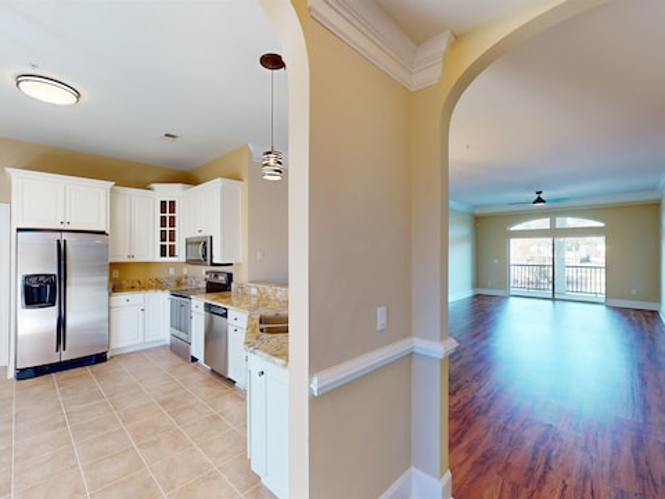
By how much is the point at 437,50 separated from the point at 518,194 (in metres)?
7.13

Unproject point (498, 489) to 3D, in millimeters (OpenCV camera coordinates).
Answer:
(1064, 1561, 2225)

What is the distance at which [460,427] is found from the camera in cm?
291

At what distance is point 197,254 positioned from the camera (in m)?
4.55

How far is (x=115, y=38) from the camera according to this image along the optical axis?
2.23 m

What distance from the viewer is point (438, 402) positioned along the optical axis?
208 centimetres

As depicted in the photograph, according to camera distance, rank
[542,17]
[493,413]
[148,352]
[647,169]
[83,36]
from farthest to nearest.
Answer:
[647,169] > [148,352] > [493,413] > [83,36] > [542,17]

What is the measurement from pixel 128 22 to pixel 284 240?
3036 mm

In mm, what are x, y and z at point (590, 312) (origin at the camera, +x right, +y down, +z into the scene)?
(5831, 1432, 7911)

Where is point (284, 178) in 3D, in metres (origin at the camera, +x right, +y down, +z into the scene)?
(-0.70, -1.01, 4.68)

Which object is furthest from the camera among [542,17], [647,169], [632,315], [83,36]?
[632,315]

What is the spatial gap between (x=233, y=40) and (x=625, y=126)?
4.27 metres

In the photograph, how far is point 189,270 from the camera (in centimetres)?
541

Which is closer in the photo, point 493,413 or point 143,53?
point 143,53

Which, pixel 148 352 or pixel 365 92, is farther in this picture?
pixel 148 352

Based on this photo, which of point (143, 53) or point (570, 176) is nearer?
point (143, 53)

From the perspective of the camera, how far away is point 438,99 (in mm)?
2066

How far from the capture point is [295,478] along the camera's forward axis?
62.9 inches

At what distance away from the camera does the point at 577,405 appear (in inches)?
131

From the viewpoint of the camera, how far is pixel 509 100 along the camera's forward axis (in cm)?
319

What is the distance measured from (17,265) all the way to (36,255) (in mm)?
202

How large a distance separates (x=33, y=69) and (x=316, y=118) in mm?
2671

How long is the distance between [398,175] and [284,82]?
1509 mm
